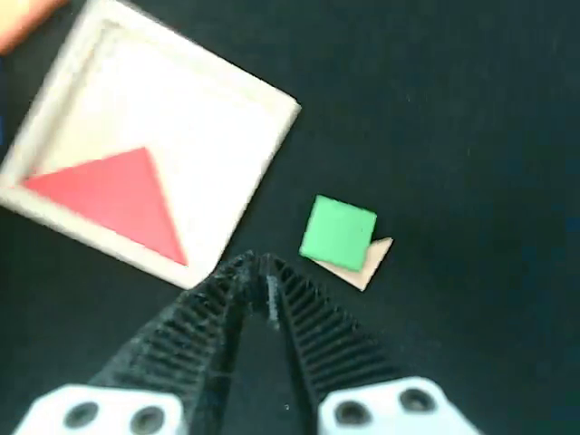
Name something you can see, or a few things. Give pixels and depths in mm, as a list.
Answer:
- green square (337, 232): 223 mm

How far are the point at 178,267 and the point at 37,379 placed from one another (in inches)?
3.65

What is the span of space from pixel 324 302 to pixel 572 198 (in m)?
0.235

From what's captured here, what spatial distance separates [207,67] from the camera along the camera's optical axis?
0.225 m

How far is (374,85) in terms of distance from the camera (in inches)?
9.52

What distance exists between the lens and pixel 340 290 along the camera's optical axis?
239 millimetres

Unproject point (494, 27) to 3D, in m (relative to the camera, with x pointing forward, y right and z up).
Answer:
(0.254, 0.129, 0.113)

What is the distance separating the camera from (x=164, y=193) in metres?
0.223

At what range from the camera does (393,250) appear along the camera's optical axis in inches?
9.61

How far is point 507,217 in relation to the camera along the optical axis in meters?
0.256

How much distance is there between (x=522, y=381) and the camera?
0.258 meters

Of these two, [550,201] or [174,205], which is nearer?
[174,205]

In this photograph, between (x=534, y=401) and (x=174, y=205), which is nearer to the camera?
(x=174, y=205)

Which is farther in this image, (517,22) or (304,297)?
(517,22)

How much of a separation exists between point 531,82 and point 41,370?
32.8 cm

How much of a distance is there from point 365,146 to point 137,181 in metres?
0.130

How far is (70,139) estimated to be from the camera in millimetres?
216

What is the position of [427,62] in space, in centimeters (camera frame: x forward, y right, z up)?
(24.7, 8.5, 8.9)
